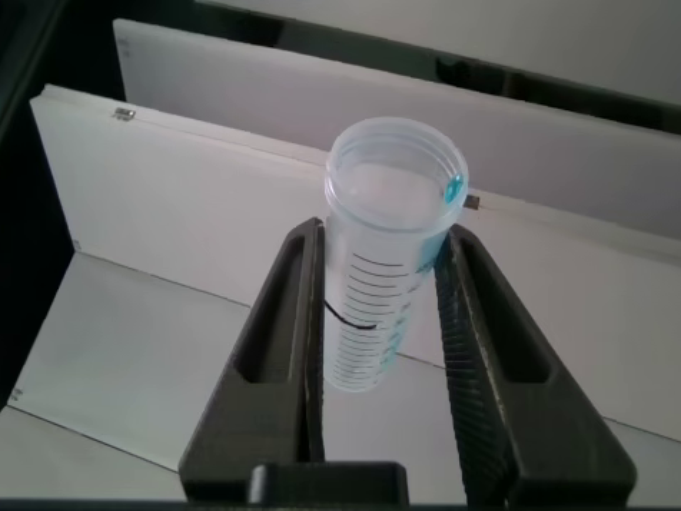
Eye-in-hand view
* **nearer the camera, the point at 202,112 or the tube @ 376,285:** tube @ 376,285
* **the point at 661,254 depth estimate (meters):** 0.765
* **farther from viewpoint the point at 671,481 vs the point at 142,375:** point at 142,375
* **the point at 232,248 distance to camera (meters):** 1.023
* **camera-to-point at 328,63 distance (meters):** 1.020
* **the point at 76,408 camera depth (meters):** 1.093
